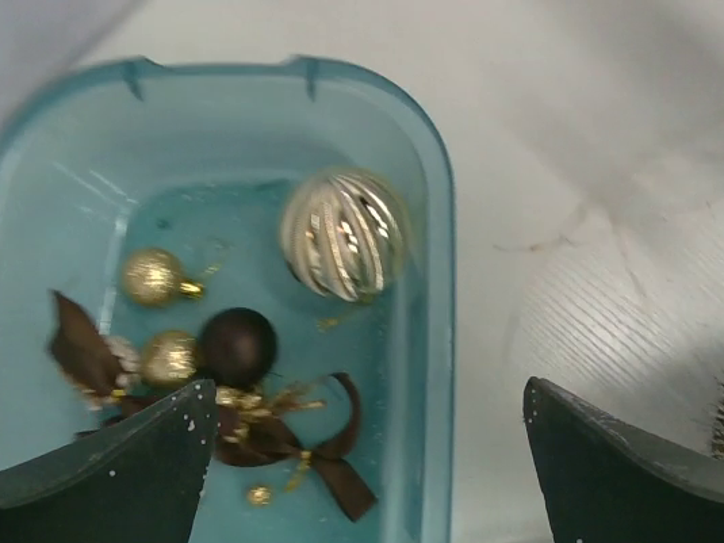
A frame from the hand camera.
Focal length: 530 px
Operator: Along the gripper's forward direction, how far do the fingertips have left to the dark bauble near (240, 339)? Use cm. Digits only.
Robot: 10.5
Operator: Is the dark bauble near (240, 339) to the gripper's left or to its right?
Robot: left
